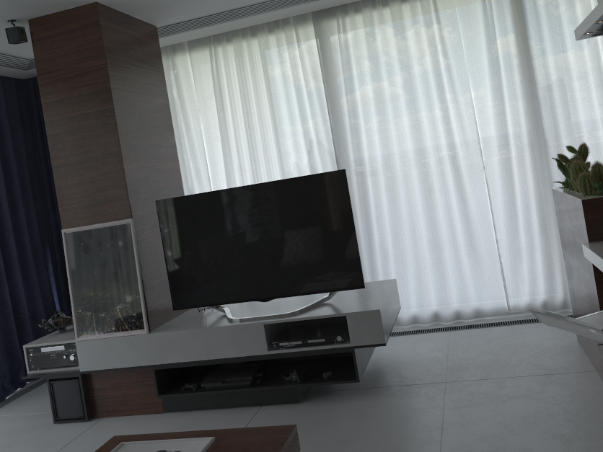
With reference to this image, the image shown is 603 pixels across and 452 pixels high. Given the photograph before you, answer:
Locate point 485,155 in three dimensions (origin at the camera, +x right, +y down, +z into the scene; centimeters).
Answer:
(137, -53, 475)

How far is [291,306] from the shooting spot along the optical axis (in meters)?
4.02

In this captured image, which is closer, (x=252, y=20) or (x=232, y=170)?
(x=252, y=20)

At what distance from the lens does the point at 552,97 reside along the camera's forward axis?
4602 millimetres

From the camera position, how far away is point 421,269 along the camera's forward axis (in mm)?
4959

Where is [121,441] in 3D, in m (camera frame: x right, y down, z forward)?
(-0.73, 0.87, 2.66)

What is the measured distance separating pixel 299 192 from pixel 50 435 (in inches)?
82.2

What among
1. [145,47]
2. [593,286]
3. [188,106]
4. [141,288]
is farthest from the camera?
[188,106]

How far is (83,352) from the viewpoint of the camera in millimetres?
4011

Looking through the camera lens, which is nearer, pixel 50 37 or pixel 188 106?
pixel 50 37

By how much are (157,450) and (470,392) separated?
1767 mm

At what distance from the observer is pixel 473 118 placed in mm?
4739

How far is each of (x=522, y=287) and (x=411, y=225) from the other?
929 mm

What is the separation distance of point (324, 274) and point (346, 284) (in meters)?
0.14

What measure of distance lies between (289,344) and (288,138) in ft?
6.70

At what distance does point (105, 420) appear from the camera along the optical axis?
4027 mm

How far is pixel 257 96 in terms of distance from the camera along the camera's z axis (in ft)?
16.9

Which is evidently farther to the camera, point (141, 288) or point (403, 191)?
point (403, 191)

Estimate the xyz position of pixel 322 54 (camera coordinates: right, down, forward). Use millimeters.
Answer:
(164, -1363, 4974)

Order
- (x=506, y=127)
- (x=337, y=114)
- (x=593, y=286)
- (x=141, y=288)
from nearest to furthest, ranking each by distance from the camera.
(x=593, y=286) → (x=141, y=288) → (x=506, y=127) → (x=337, y=114)

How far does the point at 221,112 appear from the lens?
5.20 meters

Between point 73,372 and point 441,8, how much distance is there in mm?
3629

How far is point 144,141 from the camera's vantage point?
417cm
